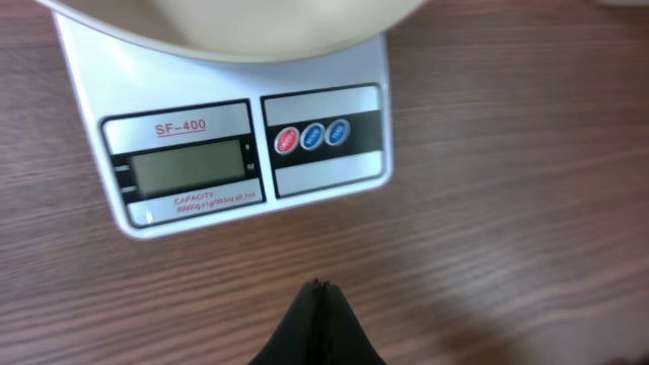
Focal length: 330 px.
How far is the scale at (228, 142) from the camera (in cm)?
16.4
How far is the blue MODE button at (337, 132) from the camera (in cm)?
18.5
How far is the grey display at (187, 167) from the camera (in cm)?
15.4
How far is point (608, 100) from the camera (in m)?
0.27
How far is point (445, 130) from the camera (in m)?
0.23
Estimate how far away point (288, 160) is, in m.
0.18
